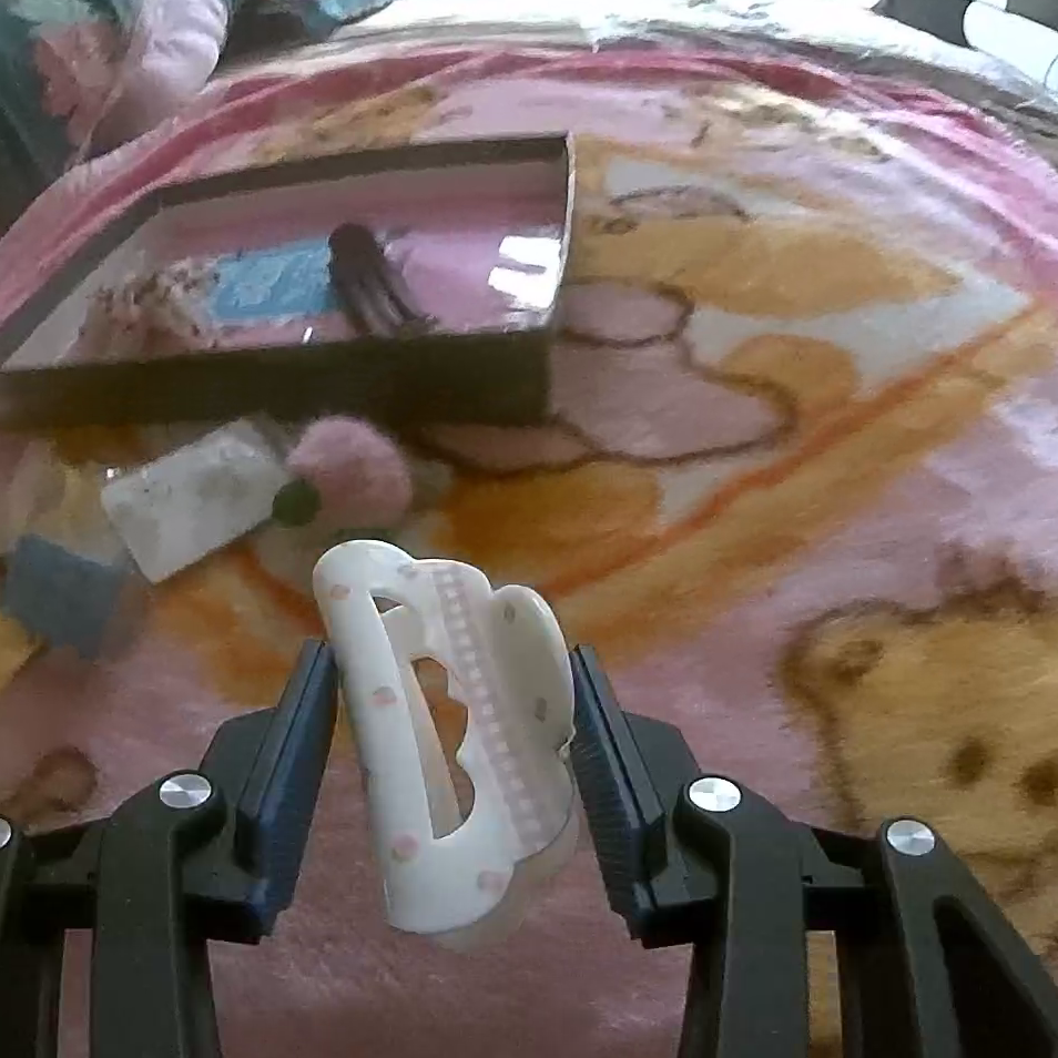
**What's the minimum gripper opening that fits around the pink pompom seen at (x=358, y=474)? No need to be exact. Don't use digits.**
three centimetres

